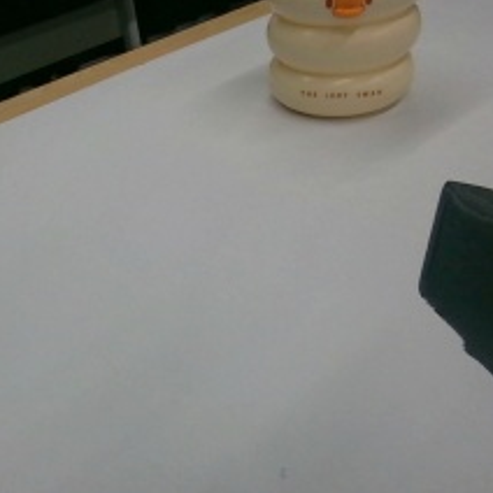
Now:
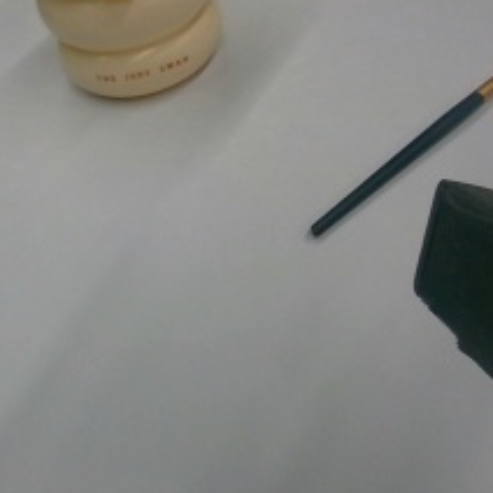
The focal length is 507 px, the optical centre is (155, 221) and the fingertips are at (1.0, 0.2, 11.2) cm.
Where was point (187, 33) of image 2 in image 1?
[385, 73]
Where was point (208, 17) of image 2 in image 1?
[405, 66]
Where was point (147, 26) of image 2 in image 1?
[356, 58]
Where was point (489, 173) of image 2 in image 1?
out of view
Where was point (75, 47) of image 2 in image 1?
[287, 66]
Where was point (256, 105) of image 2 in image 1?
[434, 139]
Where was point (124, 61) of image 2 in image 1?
[326, 84]
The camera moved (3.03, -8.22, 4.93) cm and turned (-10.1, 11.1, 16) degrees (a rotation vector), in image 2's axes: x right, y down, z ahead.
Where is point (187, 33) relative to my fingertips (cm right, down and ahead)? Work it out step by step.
Match in image 1: (385, 73)
Lens distortion: small
With the camera's turn undone = (385, 73) rotated by (10.1, -11.1, -16) degrees = (227, -64)
Shift in y = -64 - 33 = -97 px
Pixels from centre = -64 - 221 = -285 px
Depth = (focal length · move down - pixels from centre · move ahead) / shift = (507 · (-8.22) - (-285) · 4.93) / (-97) = (-4167.54 - (-1405.05)) / (-97) = -2762.49 / (-97) = 28.5 cm
Right of the camera = (x - centre x) · depth / focal length = (187 - 155) · 28.5 / 507 = 1.8 cm
Down from the camera = (y - centre y) · depth / focal length = (33 - 221) · 28.5 / 507 = -10.6 cm
Offset = (right, down, depth) - fingertips = (1.8, -10.6, 28.5) - (1.0, 0.2, 11.2) = (0.8, -10.8, 17.3) cm
Would closing now pinch that exact spot? no
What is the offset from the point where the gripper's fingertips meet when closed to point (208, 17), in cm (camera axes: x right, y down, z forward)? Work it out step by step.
Match in image 1: (405, 66)
Lens distortion: small
With the camera's turn undone = (405, 66) rotated by (10.1, -11.1, -16) degrees = (244, -76)
Shift in y = -76 - 17 = -93 px
Pixels from centre = -76 - 221 = -297 px
Depth = (focal length · move down - pixels from centre · move ahead) / shift = (507 · (-8.22) - (-297) · 4.93) / (-93) = (-4167.54 - (-1464.21)) / (-93) = -2703.33 / (-93) = 29.1 cm
Right of the camera = (x - centre x) · depth / focal length = (208 - 155) · 29.1 / 507 = 3.0 cm
Down from the camera = (y - centre y) · depth / focal length = (17 - 221) · 29.1 / 507 = -11.7 cm
Offset = (right, down, depth) - fingertips = (3.0, -11.7, 29.1) - (1.0, 0.2, 11.2) = (2.0, -11.9, 17.9) cm
Would closing now pinch that exact spot? no
